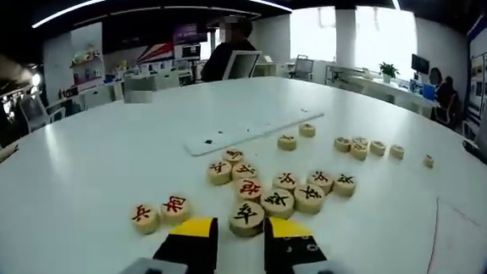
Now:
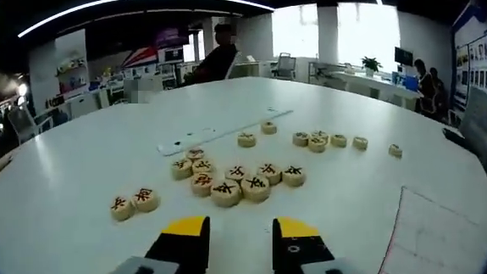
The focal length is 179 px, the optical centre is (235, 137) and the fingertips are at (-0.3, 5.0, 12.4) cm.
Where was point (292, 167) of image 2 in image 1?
[344, 176]
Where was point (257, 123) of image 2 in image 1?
[293, 124]
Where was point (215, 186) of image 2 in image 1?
[265, 197]
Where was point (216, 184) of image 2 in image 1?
[266, 194]
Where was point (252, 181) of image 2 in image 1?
[307, 190]
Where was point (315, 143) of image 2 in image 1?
[358, 150]
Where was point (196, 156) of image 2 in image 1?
[236, 158]
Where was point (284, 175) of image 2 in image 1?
[335, 184]
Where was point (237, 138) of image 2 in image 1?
[277, 140]
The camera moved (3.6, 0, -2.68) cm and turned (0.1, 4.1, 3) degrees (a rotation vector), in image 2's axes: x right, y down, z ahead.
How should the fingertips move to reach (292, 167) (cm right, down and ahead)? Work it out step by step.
Same point in image 1: (344, 176)
Lens distortion: too large to triangulate
Depth by eye ≈ 18.4 cm
Right of the camera ≈ 6.2 cm
Down from the camera ≈ 3.3 cm
From the fingertips = (right, down, depth) - fingertips = (6.2, 3.3, 18.4) - (-0.3, 5.0, 12.4) = (6.5, -1.7, 6.0) cm
Between the fingers? no
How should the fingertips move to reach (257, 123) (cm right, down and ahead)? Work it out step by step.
Same point in image 1: (293, 124)
Lens distortion: too large to triangulate
Depth by eye ≈ 33.6 cm
Right of the camera = (x - centre x) · depth / focal length = (257 - 235) · 33.6 / 179 = 4.1 cm
Down from the camera = (y - centre y) · depth / focal length = (123 - 137) · 33.6 / 179 = -2.6 cm
From the fingertips = (right, down, depth) - fingertips = (4.1, -2.6, 33.6) - (-0.3, 5.0, 12.4) = (4.4, -7.6, 21.2) cm
Between the fingers? no
